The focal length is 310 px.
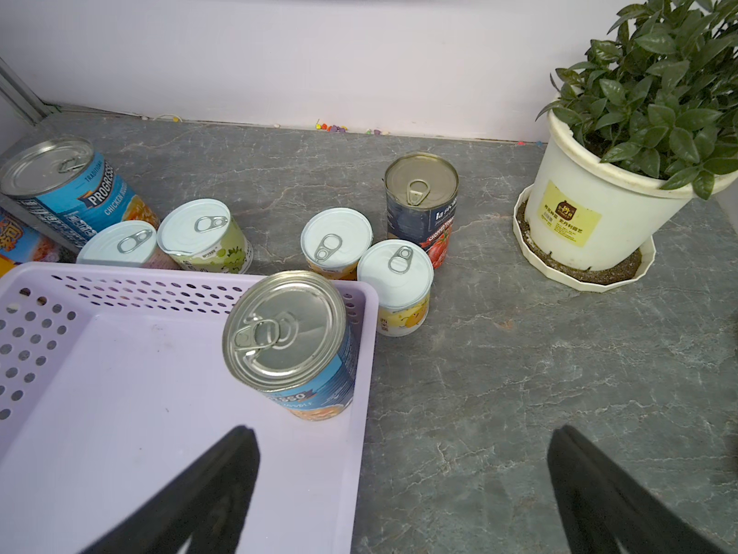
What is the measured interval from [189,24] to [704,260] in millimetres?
744

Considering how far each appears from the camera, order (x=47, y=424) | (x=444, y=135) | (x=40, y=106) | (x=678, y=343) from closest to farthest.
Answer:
(x=678, y=343) → (x=47, y=424) → (x=444, y=135) → (x=40, y=106)

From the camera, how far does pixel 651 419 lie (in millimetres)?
266

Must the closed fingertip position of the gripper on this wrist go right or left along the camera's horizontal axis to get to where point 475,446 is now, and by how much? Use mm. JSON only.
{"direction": "right", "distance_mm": 86}

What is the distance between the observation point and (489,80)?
422 millimetres

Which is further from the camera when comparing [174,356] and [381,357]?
[174,356]

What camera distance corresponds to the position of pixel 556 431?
0.088m

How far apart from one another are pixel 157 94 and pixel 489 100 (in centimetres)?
54.9

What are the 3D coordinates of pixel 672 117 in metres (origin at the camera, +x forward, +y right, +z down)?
(0.196, 0.216, -0.105)

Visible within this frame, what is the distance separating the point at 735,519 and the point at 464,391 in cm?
22.7

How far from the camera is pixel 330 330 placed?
223mm

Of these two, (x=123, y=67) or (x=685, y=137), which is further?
(x=123, y=67)

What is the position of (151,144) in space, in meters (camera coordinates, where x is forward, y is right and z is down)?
(0.543, -0.352, -0.203)

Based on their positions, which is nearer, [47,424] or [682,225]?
[47,424]

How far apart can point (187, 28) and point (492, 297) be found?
0.546 m

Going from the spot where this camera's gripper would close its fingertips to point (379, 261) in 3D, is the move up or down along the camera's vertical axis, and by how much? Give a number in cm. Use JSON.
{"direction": "up", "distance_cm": 6.3}

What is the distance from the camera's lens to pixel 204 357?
0.340 metres

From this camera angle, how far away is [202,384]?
0.326 meters

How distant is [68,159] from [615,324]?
0.603m

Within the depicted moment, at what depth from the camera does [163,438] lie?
0.304 metres

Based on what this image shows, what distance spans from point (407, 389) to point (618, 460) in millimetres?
193

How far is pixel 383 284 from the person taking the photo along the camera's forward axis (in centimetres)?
29.7

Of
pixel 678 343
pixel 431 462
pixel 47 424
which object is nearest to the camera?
pixel 431 462

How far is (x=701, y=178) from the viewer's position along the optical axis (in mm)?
212

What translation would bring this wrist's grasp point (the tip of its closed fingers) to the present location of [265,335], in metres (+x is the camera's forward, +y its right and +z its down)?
(0.130, -0.081, -0.011)

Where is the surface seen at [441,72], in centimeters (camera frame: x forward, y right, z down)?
(42.9, 10.5, -27.3)

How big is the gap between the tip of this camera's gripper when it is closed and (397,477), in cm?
20.6
